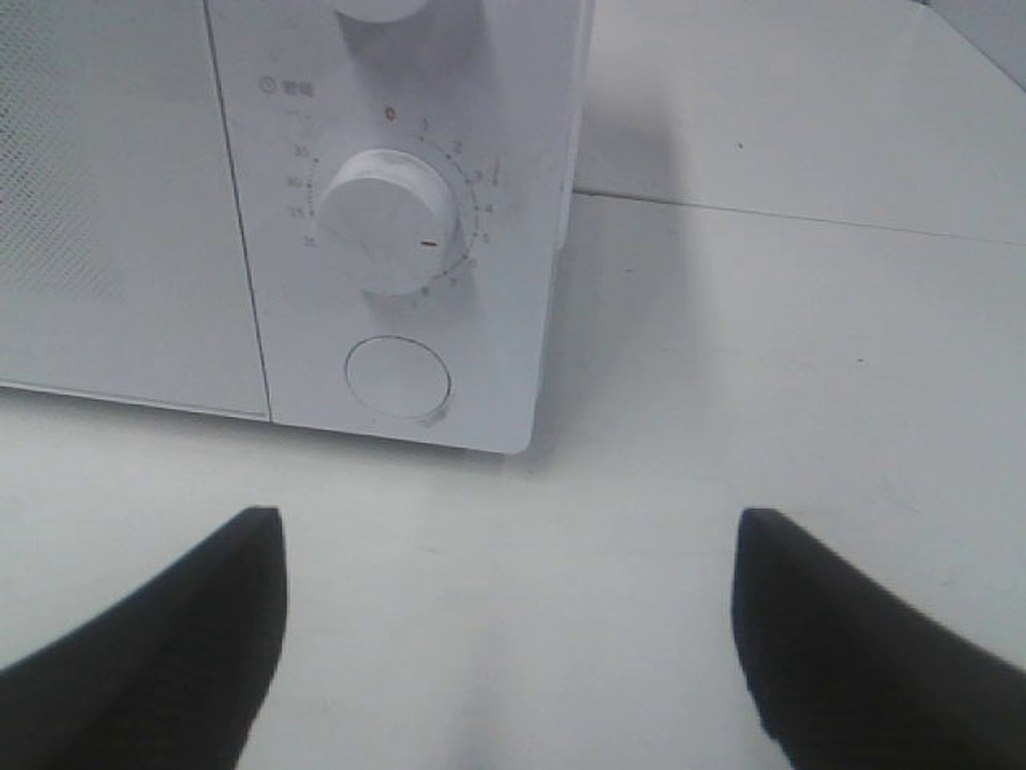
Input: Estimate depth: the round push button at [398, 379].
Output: Around 26.7 cm.
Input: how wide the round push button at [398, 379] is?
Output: About 3.5 cm.
